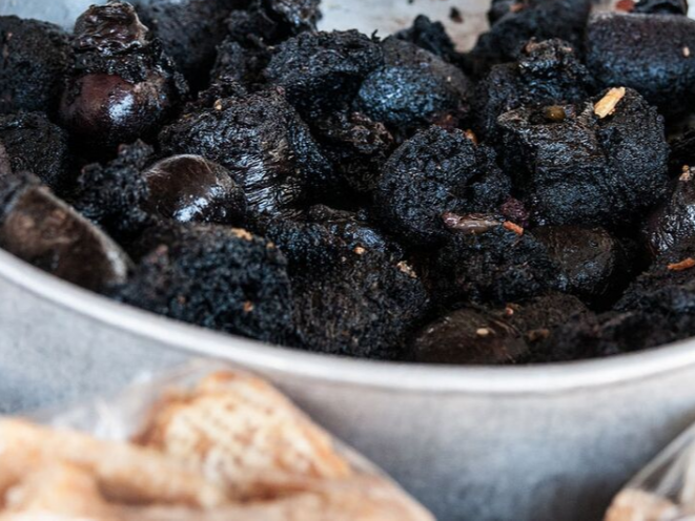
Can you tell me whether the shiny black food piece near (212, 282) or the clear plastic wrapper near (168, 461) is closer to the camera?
The clear plastic wrapper is in front.
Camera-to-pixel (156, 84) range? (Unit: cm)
That's 82.8 cm.
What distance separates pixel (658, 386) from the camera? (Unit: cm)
Close to 58.4 cm.
